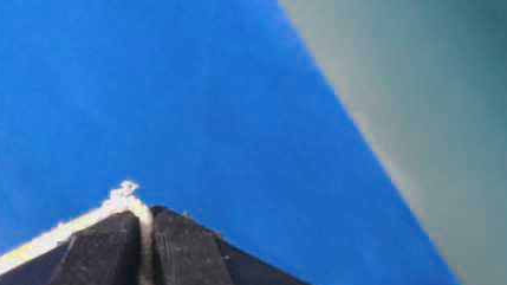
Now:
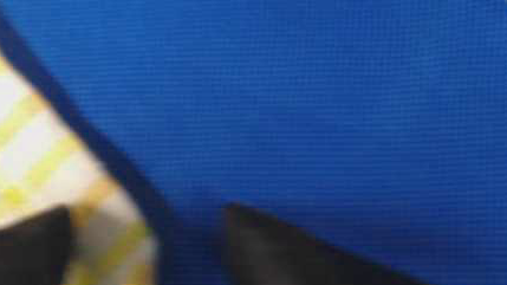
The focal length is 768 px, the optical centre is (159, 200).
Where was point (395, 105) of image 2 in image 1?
out of view
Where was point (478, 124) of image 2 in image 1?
out of view
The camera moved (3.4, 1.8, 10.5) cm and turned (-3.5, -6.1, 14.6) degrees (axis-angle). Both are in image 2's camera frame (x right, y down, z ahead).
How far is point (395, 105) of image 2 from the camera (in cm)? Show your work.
Match in image 1: out of view, so can't triangulate
Estimated depth ≈ 17.8 cm
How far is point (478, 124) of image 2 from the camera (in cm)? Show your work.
Match in image 1: out of view, so can't triangulate
Estimated depth ≈ 17.4 cm
